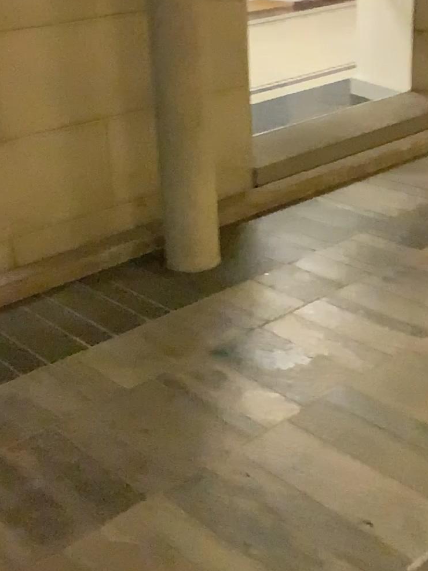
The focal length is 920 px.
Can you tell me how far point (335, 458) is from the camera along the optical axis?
8.06 feet

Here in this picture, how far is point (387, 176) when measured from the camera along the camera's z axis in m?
4.52

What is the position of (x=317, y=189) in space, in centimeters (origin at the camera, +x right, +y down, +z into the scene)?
(50, -46, 438)

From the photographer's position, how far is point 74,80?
12.1ft

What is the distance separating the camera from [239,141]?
415 centimetres

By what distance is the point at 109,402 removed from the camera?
276 centimetres

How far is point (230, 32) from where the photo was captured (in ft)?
12.9

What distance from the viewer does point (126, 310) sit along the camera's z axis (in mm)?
3309

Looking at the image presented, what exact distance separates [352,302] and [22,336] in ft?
3.78

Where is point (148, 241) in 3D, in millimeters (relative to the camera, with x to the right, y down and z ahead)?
(-276, -187, 3867)

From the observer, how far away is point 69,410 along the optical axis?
107 inches

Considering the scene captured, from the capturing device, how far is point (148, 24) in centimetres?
360

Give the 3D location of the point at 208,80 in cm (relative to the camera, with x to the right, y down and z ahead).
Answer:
(-2, -81, 357)
